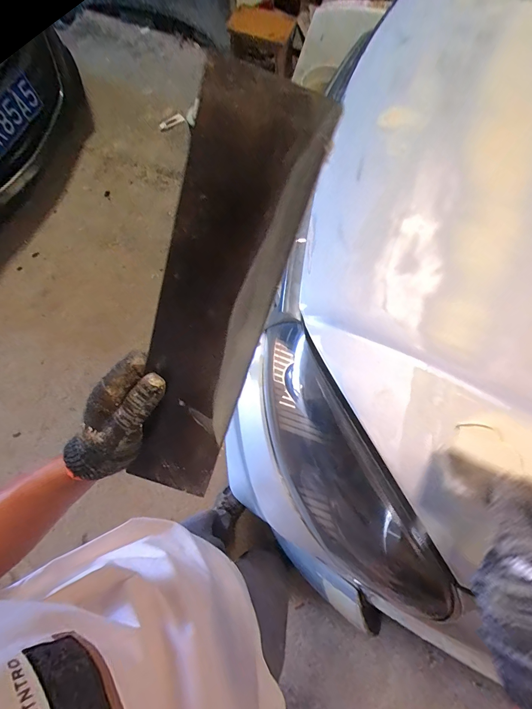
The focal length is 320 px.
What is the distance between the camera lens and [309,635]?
1.133 m

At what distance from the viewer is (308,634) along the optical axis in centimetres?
113.5

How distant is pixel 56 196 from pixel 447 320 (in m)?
1.063

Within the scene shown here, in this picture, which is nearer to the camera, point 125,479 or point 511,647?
point 511,647

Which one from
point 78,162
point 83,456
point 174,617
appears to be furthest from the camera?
point 78,162

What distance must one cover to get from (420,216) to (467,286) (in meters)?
0.109

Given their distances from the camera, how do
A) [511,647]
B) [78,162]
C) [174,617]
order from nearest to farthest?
[511,647], [174,617], [78,162]

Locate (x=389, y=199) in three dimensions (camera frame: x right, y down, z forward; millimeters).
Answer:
(165, -208, 423)

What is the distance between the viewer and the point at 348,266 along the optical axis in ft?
1.400

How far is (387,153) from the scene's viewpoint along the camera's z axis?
0.442 m

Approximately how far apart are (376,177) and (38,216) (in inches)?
36.72

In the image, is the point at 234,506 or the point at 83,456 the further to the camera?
the point at 234,506

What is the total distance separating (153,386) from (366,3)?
1523 millimetres

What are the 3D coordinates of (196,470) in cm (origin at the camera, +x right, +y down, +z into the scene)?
(-7.2, 11.9, 32.5)

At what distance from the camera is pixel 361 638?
1160 mm

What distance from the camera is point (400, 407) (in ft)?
1.221

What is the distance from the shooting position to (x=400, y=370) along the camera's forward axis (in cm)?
38.0

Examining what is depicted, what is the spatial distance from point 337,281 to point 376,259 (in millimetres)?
57

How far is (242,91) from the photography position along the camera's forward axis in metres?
0.183

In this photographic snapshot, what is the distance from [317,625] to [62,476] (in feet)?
4.166

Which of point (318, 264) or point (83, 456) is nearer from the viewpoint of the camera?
point (83, 456)

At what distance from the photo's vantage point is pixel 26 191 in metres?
0.789

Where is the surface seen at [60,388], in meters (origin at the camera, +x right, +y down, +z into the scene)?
(-0.780, 0.128, 1.203)
